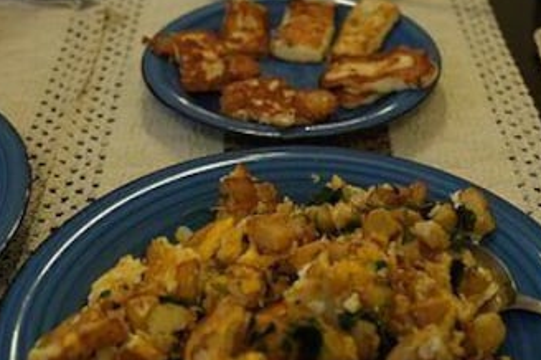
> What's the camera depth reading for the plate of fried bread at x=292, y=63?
The photo places the plate of fried bread at x=292, y=63 at a depth of 76.1 cm.
